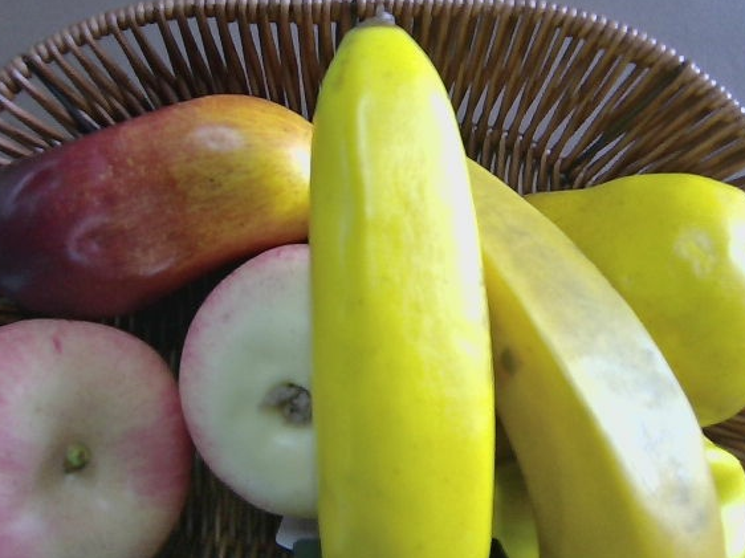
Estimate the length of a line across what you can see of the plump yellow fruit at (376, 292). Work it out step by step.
True span ≈ 3.0 cm
Edge pixels: (313, 293), (483, 291)
Span in pixels = √((483 - 313)² + (293 - 291)²) = 170 px
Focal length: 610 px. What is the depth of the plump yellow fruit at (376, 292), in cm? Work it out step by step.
Distance from the camera = focal length × true span / span in pixels = 610 × 3.0 / 170 = 10.8 cm
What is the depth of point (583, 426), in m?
0.108
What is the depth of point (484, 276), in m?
0.120
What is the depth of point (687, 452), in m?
0.109
